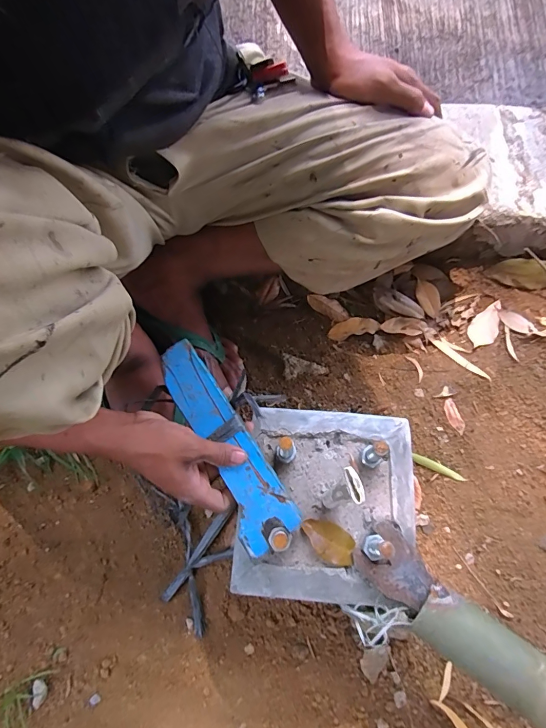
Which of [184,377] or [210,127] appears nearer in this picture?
[210,127]

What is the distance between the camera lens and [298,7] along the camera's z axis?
1.319 feet

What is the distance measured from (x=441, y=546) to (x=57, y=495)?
19.91 inches

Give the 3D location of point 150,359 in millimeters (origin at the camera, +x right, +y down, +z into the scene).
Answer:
(-161, -6, 514)

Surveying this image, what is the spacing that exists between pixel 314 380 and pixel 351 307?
138mm

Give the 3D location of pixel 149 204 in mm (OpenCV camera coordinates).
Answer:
(-130, -168, 412)

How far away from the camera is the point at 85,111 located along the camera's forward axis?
0.230m

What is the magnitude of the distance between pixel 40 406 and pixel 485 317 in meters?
0.586

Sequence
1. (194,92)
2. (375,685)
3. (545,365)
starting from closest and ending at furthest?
(194,92), (375,685), (545,365)

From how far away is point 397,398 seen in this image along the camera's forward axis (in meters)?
0.551

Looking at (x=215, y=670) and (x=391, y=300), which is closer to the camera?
(x=215, y=670)

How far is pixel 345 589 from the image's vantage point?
0.411 m

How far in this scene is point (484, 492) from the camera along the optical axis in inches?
19.71

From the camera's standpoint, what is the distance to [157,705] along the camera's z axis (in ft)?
1.501

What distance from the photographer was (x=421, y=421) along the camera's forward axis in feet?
1.763

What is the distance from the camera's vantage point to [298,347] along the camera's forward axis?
0.609 m

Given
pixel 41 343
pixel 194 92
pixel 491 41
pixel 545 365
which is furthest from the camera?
pixel 491 41

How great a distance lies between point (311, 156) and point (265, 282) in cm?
24.8

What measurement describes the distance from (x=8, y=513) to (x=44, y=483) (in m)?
0.058

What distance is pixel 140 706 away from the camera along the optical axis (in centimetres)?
45.8

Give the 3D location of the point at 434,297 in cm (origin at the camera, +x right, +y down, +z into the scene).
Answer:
(24.7, -10.2, 59.8)

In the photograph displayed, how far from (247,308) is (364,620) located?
0.445 m

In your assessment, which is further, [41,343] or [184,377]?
[184,377]
